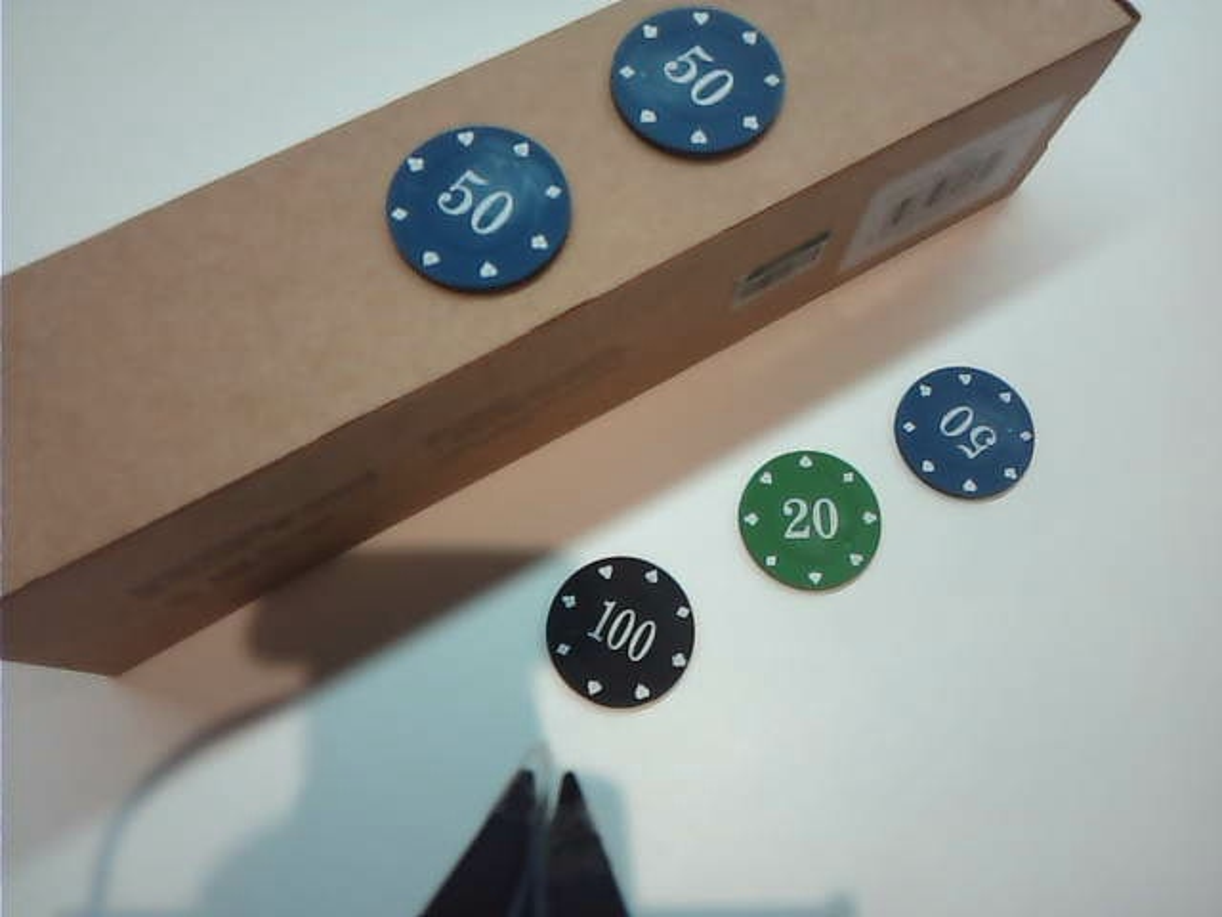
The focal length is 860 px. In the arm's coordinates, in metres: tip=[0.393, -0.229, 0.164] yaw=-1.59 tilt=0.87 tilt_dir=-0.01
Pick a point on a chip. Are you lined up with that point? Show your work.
Chip: pixel (621, 629)
Going straight down, the gripper lands at: (591, 800)
Offset right in the picture ≈ 0.006 m
Offset up in the picture ≈ 0.041 m
Picture right, in the arm's axes = (cos(yaw), sin(yaw)) = (cos(-1.59), sin(-1.59)) = (-0.019, -1.000)
Picture up, in the arm's axes = (-sin(yaw), cos(yaw)) = (1.000, -0.019)
Move = offset right * picture right + offset up * picture up = 0.006 * (-0.019, -1.000) + 0.041 * (1.000, -0.019) = (0.041, -0.007) m
New position = tip + move = (0.393, -0.229) + (0.041, -0.007) = (0.434, -0.236) m
Length of the move = sqrt(0.041^2 + (-0.007)^2) = 0.042 m
Lined up (within 0.02 m)? 0.042 >= 0.02, so no
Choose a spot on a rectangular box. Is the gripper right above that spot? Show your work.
Rectangular box: pixel (287, 402)
Going straight down, the gripper lands at: (591, 800)
Offset right in the picture ≈ -0.059 m
Offset up in the picture ≈ 0.072 m
Picture right, in the arm's axes = (cos(yaw), sin(yaw)) = (cos(-1.59), sin(-1.59)) = (-0.019, -1.000)
Picture up, in the arm's axes = (-sin(yaw), cos(yaw)) = (1.000, -0.019)
Move = offset right * picture right + offset up * picture up = -0.059 * (-0.019, -1.000) + 0.072 * (1.000, -0.019) = (0.073, 0.058) m
New position = tip + move = (0.393, -0.229) + (0.073, 0.058) = (0.466, -0.171) m
Length of the move = sqrt(0.073^2 + 0.058^2) = 0.093 m
Lined up (within 0.02 m)? 0.093 >= 0.02, so no
